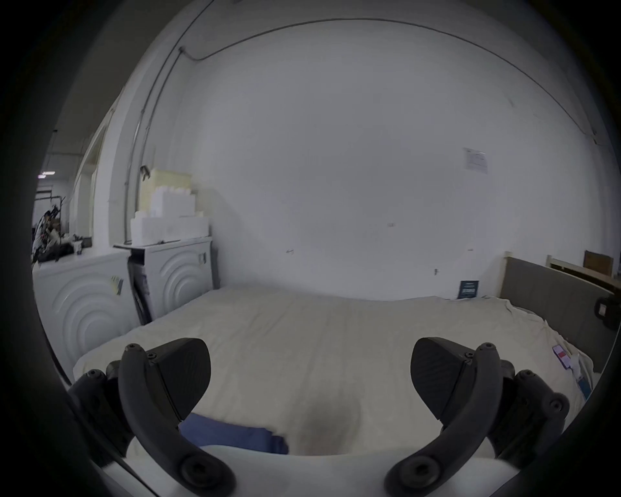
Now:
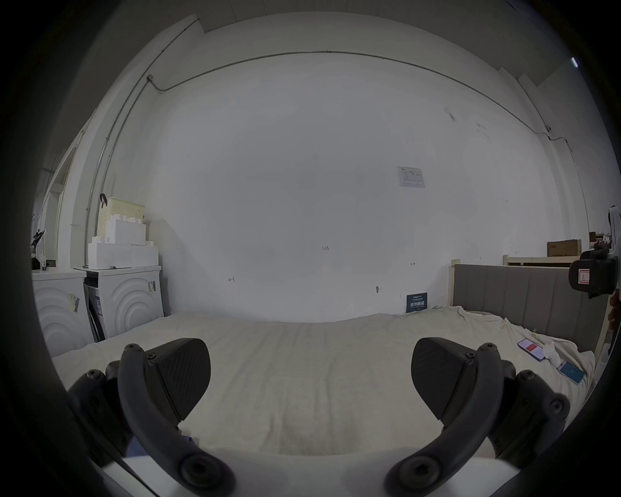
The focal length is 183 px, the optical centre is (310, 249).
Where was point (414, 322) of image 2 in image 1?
[466, 309]
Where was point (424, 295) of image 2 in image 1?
[476, 283]
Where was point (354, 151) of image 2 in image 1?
[420, 126]
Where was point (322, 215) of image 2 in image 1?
[389, 191]
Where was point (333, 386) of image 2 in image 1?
[407, 370]
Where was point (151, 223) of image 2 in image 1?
[200, 192]
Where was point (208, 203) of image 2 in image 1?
[264, 171]
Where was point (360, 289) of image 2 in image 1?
[420, 269]
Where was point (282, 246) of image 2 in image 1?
[346, 219]
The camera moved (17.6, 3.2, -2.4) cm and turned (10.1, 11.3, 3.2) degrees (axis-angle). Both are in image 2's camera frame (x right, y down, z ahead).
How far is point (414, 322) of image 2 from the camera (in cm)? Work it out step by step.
Same point in image 1: (466, 309)
Lens distortion: too large to triangulate
Depth ~ 88.5 cm
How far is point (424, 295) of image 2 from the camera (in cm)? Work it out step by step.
Same point in image 1: (476, 283)
Lens distortion: too large to triangulate
Depth ~ 112.1 cm
